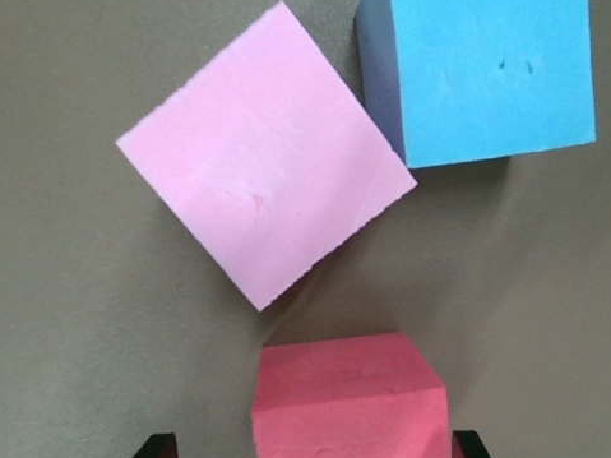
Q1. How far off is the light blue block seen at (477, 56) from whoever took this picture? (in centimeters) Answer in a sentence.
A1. The depth of the light blue block seen at (477, 56) is 13.9 cm.

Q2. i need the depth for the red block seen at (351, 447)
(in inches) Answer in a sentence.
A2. The distance between the lens and the red block seen at (351, 447) is 6.2 in.

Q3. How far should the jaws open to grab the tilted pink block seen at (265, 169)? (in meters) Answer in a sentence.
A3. The width across the tilted pink block seen at (265, 169) works out to 0.059 m.

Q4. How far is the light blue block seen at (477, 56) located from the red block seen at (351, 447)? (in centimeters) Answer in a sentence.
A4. The estimated distance from the red block seen at (351, 447) to the light blue block seen at (477, 56) is 12.3 cm.

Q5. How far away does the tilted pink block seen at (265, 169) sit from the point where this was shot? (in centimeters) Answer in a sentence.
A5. In this image, the depth of the tilted pink block seen at (265, 169) is roughly 13.8 cm.

